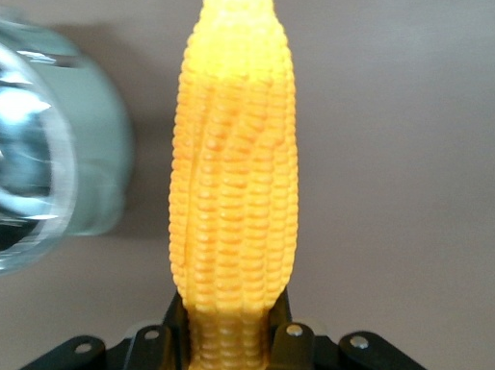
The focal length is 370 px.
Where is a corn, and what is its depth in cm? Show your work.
Position in the image: (234, 165)
Endpoints: (172, 164), (297, 164)
Span in the image = 297 - 172 = 125 px
True span: about 4.4 cm
Distance = focal length * true span / span in the image = 370 * 4.4 / 125 = 13.0 cm
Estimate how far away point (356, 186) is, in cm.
43.5
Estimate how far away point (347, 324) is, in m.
0.48
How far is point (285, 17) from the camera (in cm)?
40.1
